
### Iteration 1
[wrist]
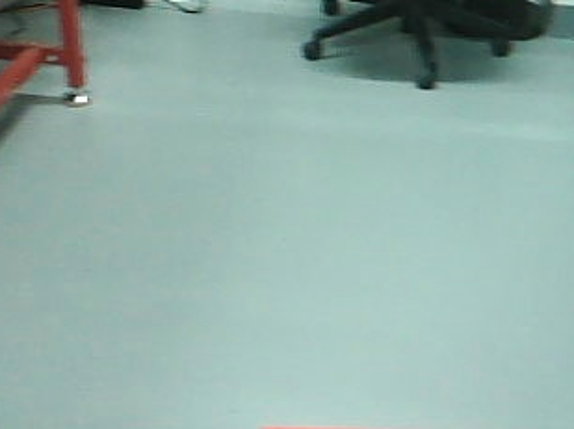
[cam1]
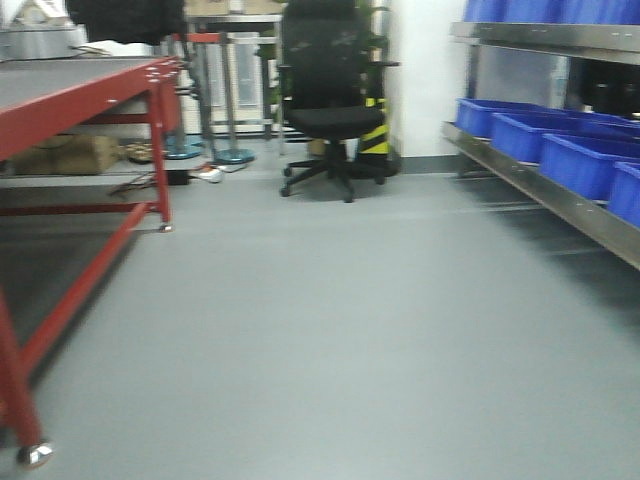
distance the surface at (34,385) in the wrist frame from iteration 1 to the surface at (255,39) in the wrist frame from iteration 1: 1.58 metres.

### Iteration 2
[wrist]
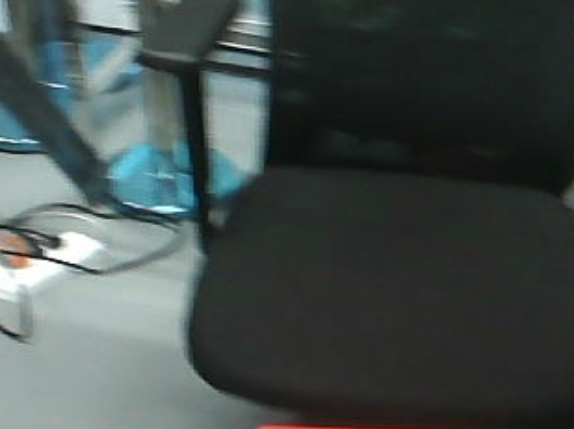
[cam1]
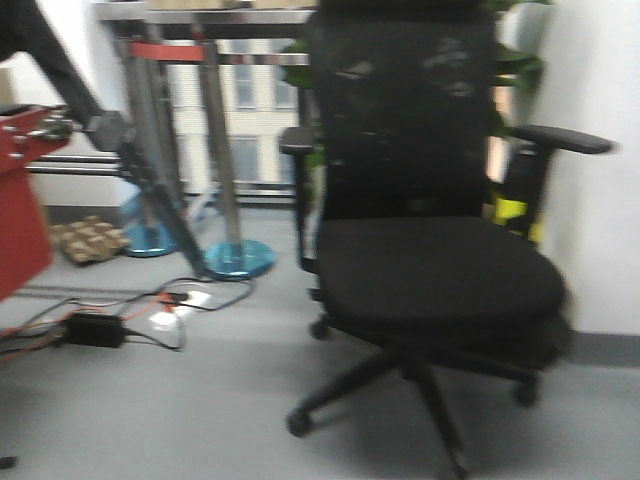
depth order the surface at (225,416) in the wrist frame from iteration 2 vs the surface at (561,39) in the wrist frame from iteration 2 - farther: The surface at (225,416) in the wrist frame from iteration 2.
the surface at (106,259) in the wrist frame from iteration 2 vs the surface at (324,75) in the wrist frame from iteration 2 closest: The surface at (324,75) in the wrist frame from iteration 2.
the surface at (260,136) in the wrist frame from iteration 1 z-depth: 2.34 metres.
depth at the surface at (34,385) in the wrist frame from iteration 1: 1.58 metres.
